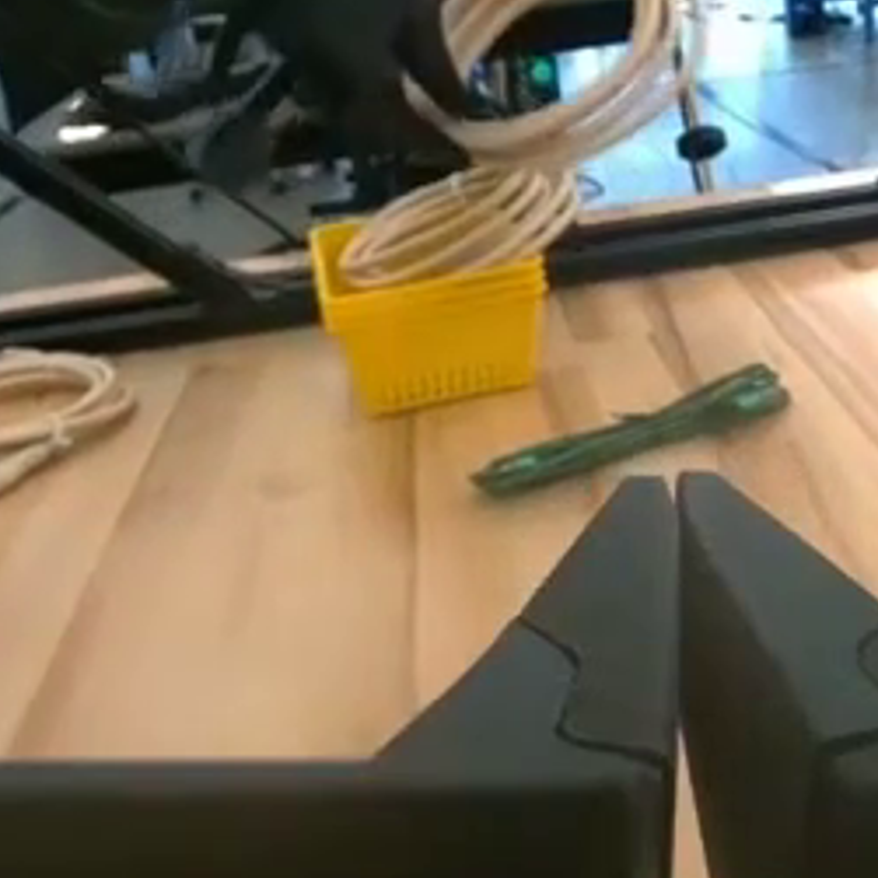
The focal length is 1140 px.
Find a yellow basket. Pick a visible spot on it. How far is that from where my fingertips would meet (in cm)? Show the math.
Where the fingertips would meet: pixel (677, 524), depth ≈ 10.9 cm
Yellow basket: pixel (442, 337), depth ≈ 58.9 cm
Ahead = object depth − fingertip depth = 58.9 − 10.9 = 48.0 cm
Right of the fingertips ≈ -7.5 cm
Down from the fingertips ≈ -1.5 cm
Total distance = √(ahead² + right² + down²) = √(48.0² + (-7.5)² + (-1.5)²) = 48.6 cm
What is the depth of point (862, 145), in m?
4.406
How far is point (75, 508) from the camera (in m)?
0.542
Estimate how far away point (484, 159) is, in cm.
53.7
